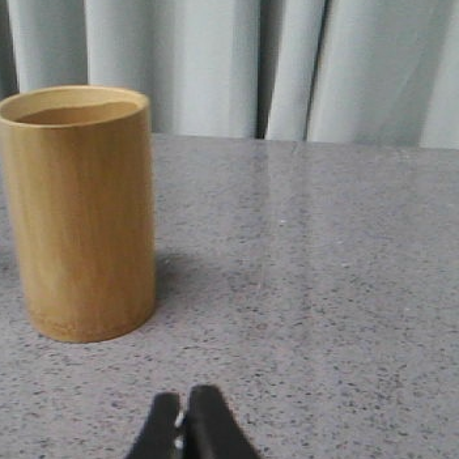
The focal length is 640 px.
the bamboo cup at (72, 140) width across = 76 mm
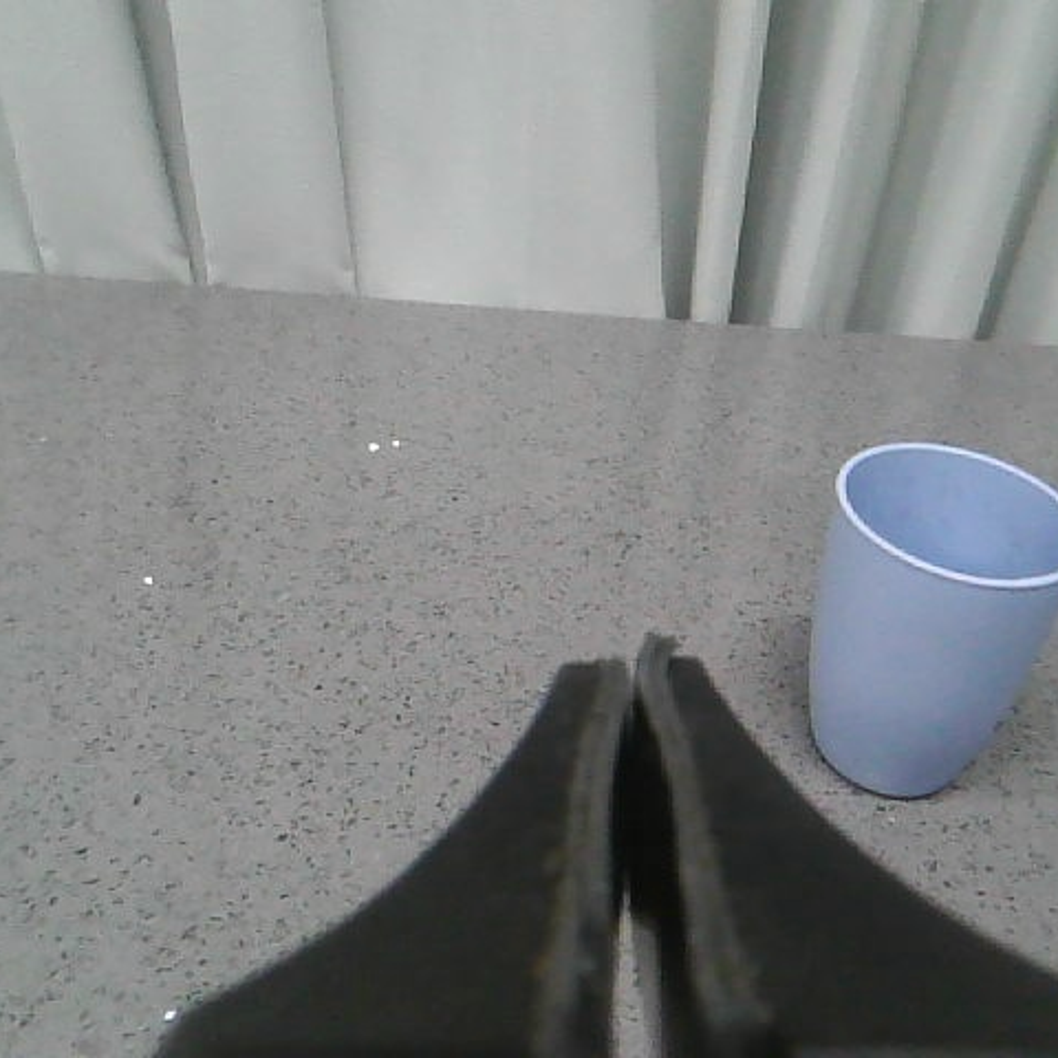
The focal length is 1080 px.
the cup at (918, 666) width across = 70 mm
